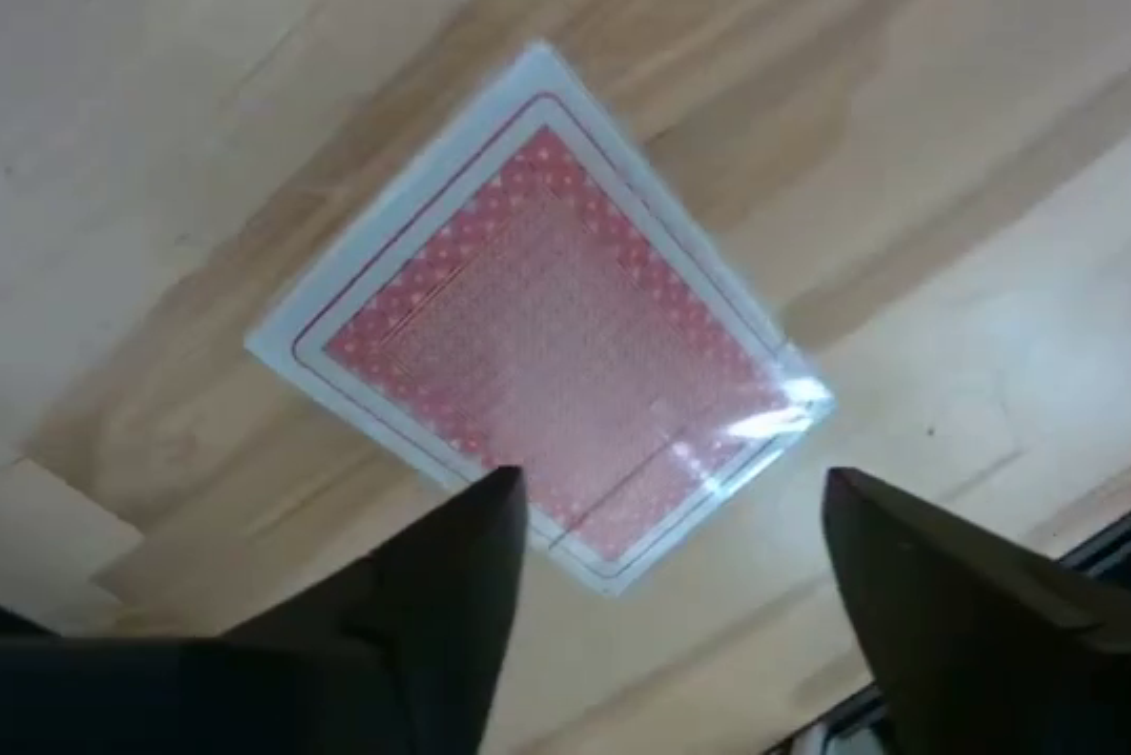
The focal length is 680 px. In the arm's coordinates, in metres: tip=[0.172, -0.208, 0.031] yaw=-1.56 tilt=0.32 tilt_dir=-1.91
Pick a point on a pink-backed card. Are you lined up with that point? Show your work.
Pink-backed card: at (543, 343)
Going straight down, the gripper lands at: (600, 376)
Error right in the picture ≈ -0.013 m
Error up in the picture ≈ 0.009 m
Picture right, in the arm's axes = (cos(yaw), sin(yaw)) = (cos(-1.56), sin(-1.56)) = (0.011, -1.000)
Picture up, in the arm's axes = (-sin(yaw), cos(yaw)) = (1.000, 0.011)
Move = error right × picture right + error up × picture up = -0.013 × (0.011, -1.000) + 0.009 × (1.000, 0.011) = (0.009, 0.013) m
Goal = tip + move = (0.172, -0.208) + (0.009, 0.013) = (0.181, -0.195) m
Distance to move = √(0.009² + 0.013²) = 0.016 m
Lined up (within 0.02 m)? 0.016 < 0.02, so yes
